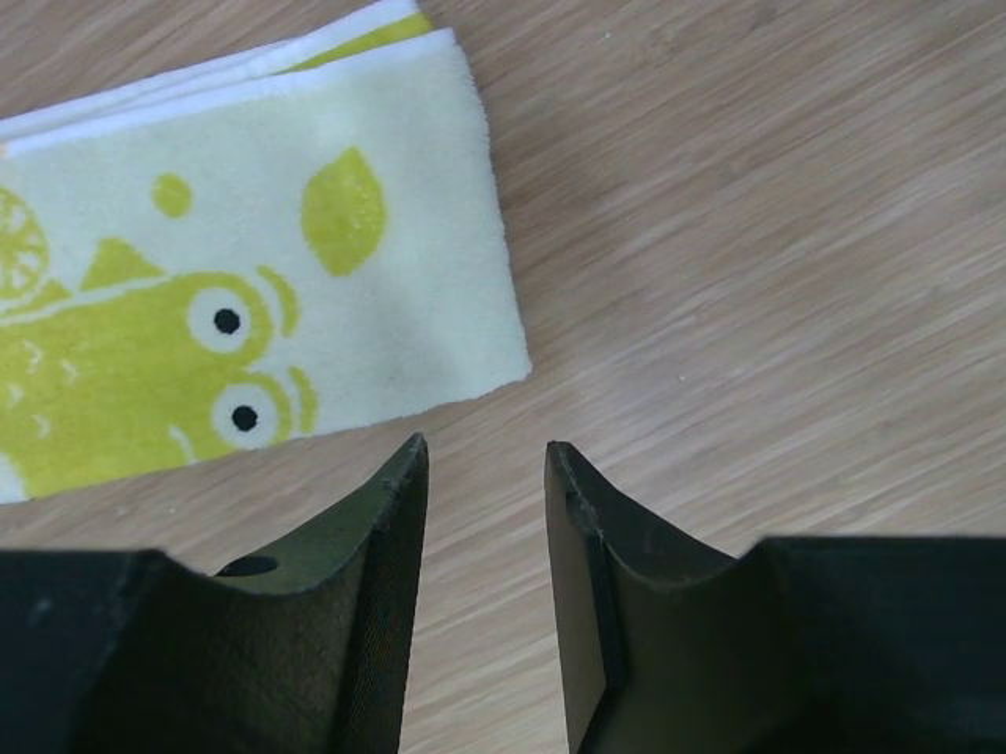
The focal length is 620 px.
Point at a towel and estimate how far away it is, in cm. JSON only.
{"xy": [253, 247], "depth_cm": 20.8}
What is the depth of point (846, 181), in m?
0.212
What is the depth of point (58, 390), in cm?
21.9
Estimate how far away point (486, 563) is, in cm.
25.0
